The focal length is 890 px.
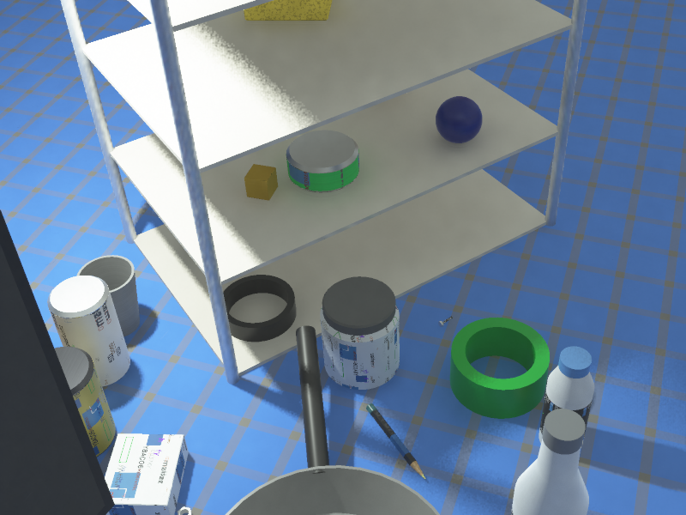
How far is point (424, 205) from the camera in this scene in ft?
4.049

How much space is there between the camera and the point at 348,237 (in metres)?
1.191

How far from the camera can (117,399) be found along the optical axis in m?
1.006

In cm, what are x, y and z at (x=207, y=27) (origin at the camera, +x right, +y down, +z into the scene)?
(-15.8, -26.9, 104.0)

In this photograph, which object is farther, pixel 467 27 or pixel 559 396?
pixel 467 27

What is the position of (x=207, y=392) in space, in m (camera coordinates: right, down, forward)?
(-0.153, 0.153, 1.007)

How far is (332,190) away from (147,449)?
0.351 m

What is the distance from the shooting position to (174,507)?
2.920 feet

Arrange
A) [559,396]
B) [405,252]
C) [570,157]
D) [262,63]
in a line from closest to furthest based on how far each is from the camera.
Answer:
[559,396]
[262,63]
[405,252]
[570,157]

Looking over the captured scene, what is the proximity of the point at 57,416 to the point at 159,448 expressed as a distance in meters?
0.278

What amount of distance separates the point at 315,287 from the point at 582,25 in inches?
17.46

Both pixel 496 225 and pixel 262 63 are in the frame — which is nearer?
pixel 262 63

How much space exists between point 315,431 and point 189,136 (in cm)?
31.9

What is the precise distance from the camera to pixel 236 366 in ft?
3.288

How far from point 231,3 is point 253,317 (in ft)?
1.435

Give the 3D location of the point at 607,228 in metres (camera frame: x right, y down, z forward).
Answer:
(0.354, -0.038, 1.186)

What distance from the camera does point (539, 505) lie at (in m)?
0.703

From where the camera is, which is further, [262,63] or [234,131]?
[262,63]

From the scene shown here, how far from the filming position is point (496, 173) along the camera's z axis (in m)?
1.290

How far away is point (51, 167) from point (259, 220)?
510 mm

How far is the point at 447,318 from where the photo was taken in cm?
107.0

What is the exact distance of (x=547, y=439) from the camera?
0.667 meters

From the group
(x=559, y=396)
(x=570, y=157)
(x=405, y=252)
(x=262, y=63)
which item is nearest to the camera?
(x=559, y=396)
